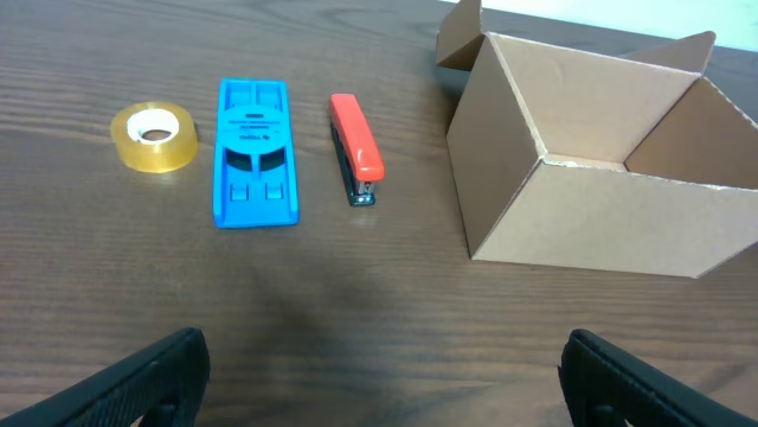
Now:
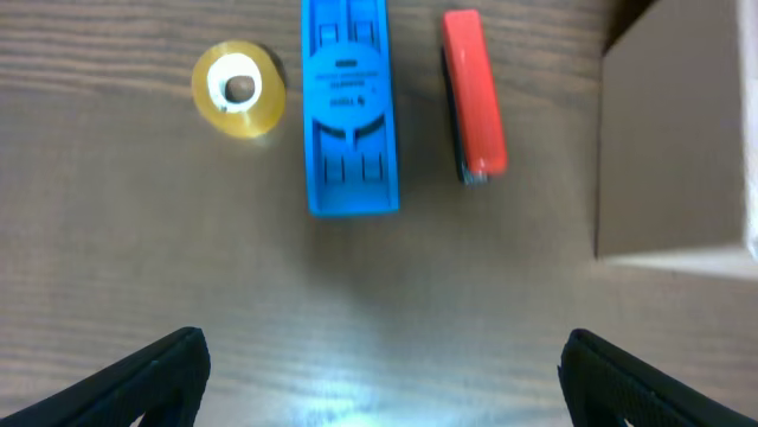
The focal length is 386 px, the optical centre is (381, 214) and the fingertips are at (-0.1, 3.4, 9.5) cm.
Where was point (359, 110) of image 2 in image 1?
[264, 143]
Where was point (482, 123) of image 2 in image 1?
[364, 147]
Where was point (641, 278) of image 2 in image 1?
[510, 271]
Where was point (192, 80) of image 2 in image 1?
[111, 123]
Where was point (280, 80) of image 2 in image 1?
[194, 132]
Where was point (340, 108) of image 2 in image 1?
[248, 141]
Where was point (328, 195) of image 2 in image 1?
[232, 210]
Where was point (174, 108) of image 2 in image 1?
[85, 150]
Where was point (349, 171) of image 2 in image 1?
[253, 193]
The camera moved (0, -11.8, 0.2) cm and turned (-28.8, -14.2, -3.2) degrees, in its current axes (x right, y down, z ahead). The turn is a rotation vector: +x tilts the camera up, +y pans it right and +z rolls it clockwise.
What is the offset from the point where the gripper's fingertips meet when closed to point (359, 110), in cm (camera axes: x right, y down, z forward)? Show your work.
In image 1: (264, 143)
Lens distortion: small
Without the rotation = (264, 143) rotated by (28.8, 14.2, 3.2) degrees = (359, -97)
Disparity in y = -97 - 110 = -207 px
Pixels from centre = -97 - 214 = -311 px
Depth = (focal length * move down - pixels from centre * move ahead) / disparity = (386 * (-11.8) - (-311) * 0.2) / (-207) = (-4554.8 - (-62.2)) / (-207) = -4492.6 / (-207) = 21.7 cm
Right of the camera = (x - centre x) * depth / focal length = (359 - 381) * 21.7 / 386 = -1.2 cm
Down from the camera = (y - centre y) * depth / focal length = (110 - 214) * 21.7 / 386 = -5.8 cm
From the fingertips = (right, down, depth) - fingertips = (-1.2, -5.8, 21.7) - (-0.1, 3.4, 9.5) = (-1.1, -9.2, 12.2) cm
Would closing now pinch that exact spot? no
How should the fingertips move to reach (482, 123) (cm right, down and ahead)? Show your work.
In image 1: (364, 147)
Lens distortion: small
Without the rotation = (364, 147) rotated by (28.8, 14.2, 3.2) degrees = (483, -99)
Disparity in y = -99 - 123 = -222 px
Pixels from centre = -99 - 214 = -313 px
Depth = (focal length * move down - pixels from centre * move ahead) / disparity = (386 * (-11.8) - (-313) * 0.2) / (-222) = (-4554.8 - (-62.6)) / (-222) = -4492.2 / (-222) = 20.2 cm
Right of the camera = (x - centre x) * depth / focal length = (482 - 381) * 20.2 / 386 = 5.3 cm
Down from the camera = (y - centre y) * depth / focal length = (123 - 214) * 20.2 / 386 = -4.8 cm
From the fingertips = (right, down, depth) - fingertips = (5.3, -4.8, 20.2) - (-0.1, 3.4, 9.5) = (5.4, -8.2, 10.7) cm
Would closing now pinch that exact spot? no
